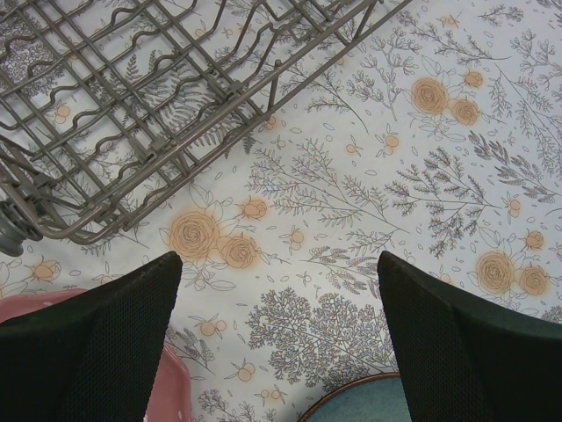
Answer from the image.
Estimate the left/right move needed to align the gripper with the pink dotted plate at (x=170, y=397). Roughly is fine. Answer: left by 82 mm
How much farther forward along the gripper's axis is the rack at (x=170, y=119) than the fingertips? Roughly is fine. Answer: about 176 mm
left or right of the gripper, the rack at (x=170, y=119)? Answer: left
